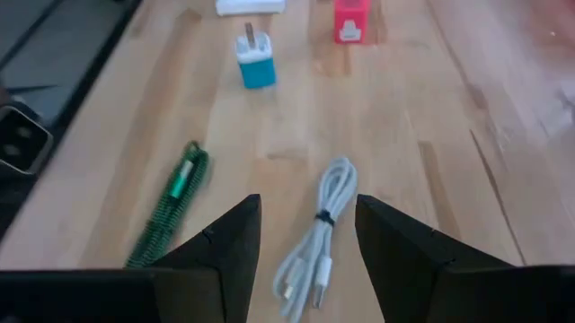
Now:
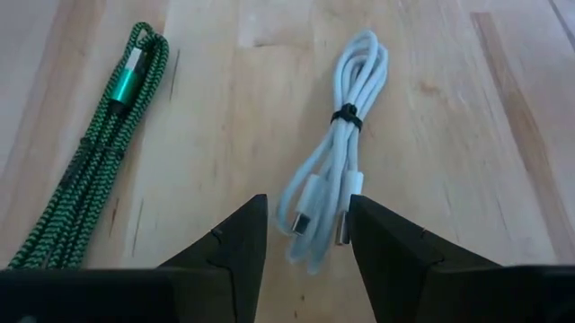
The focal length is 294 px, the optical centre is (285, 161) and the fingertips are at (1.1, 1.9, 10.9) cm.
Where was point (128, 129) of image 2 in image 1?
[177, 215]
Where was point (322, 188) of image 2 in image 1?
[303, 268]
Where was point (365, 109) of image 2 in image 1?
[337, 212]
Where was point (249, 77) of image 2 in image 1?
[262, 181]
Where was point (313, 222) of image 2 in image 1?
[296, 291]
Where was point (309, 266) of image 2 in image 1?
[292, 321]
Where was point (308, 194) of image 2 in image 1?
[294, 271]
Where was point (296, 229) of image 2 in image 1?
[285, 295]
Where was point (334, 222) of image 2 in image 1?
[310, 292]
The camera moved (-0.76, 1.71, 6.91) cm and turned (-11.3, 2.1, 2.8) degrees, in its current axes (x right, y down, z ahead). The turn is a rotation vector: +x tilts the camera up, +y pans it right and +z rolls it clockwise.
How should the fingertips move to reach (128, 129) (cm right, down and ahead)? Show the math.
Match in image 1: (177, 215)
Lens distortion: small
With the camera's turn undone = (177, 215) rotated by (11.3, -2.1, -2.8) degrees = (168, 162)
Disparity in x = 168 - 128 = 40 px
Pixels from centre = 168 - 285 = -117 px
Depth = (focal length · move right - pixels from centre · move ahead) / disparity = (294 · (-0.76) - (-117) · 6.91) / 40 = (-223.44 - (-808.47)) / 40 = 585.03 / 40 = 14.6 cm
Right of the camera = (x - centre x) · depth / focal length = (128 - 285) · 14.6 / 294 = -7.8 cm
Down from the camera = (y - centre y) · depth / focal length = (129 - 161) · 14.6 / 294 = -1.6 cm
From the fingertips = (right, down, depth) - fingertips = (-7.8, -1.6, 14.6) - (1.1, 1.9, 10.9) = (-8.9, -3.5, 3.7) cm
Between the fingers? no
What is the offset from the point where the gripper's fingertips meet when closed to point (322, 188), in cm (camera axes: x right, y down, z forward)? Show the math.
Match in image 1: (303, 268)
Lens distortion: small
With the camera's turn undone = (303, 268) rotated by (11.3, -2.1, -2.8) degrees = (295, 205)
Disparity in x = 295 - 322 = -27 px
Pixels from centre = 295 - 285 = 10 px
Depth = (focal length · move right - pixels from centre · move ahead) / disparity = (294 · (-0.76) - 10 · 6.91) / (-27) = (-223.44 - 69.1) / (-27) = -292.54 / (-27) = 10.8 cm
Right of the camera = (x - centre x) · depth / focal length = (322 - 285) · 10.8 / 294 = 1.4 cm
Down from the camera = (y - centre y) · depth / focal length = (188 - 161) · 10.8 / 294 = 1.0 cm
From the fingertips = (right, down, depth) - fingertips = (1.4, 1.0, 10.8) - (1.1, 1.9, 10.9) = (0.3, -0.9, -0.1) cm
Between the fingers? yes
